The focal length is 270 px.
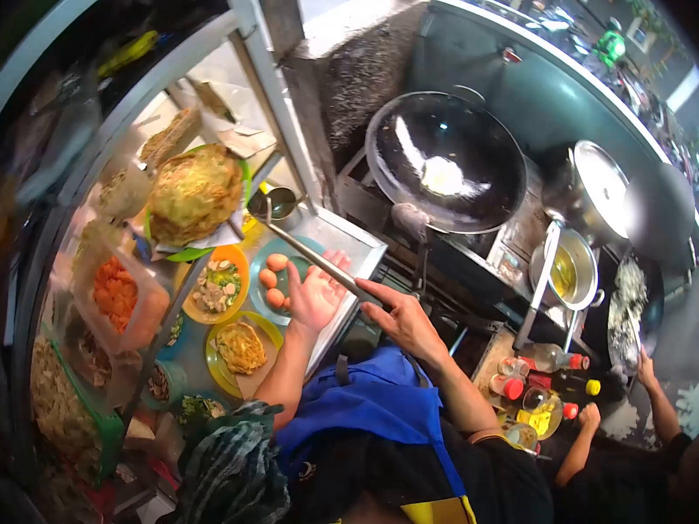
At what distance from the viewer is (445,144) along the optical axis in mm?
770

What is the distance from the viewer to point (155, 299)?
333mm

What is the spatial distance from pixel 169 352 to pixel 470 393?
741mm

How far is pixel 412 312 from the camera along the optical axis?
366 millimetres

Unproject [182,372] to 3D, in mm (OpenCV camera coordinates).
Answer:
(-465, 307, 595)

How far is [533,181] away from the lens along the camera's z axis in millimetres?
758

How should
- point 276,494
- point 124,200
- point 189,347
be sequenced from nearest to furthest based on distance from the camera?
point 276,494 < point 124,200 < point 189,347

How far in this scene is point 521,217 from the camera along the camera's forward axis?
2.312ft

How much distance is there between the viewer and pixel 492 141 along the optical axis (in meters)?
0.678

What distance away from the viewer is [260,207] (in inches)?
21.49

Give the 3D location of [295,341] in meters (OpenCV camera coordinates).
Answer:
(-0.092, 0.139, 0.446)

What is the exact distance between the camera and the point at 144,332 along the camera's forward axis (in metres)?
0.325

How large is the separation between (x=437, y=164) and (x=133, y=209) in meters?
0.813

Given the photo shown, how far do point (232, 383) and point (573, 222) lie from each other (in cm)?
108.0

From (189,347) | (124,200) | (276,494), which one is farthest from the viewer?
(189,347)

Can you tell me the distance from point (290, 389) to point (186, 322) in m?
0.394

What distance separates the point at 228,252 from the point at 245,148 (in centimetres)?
35.6

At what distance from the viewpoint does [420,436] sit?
0.243 meters

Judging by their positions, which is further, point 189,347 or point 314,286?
point 189,347

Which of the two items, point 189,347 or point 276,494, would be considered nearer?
point 276,494

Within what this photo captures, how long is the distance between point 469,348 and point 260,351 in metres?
0.725

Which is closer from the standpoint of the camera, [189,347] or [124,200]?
[124,200]

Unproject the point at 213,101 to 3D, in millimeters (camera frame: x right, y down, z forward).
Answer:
(-242, -292, 375)
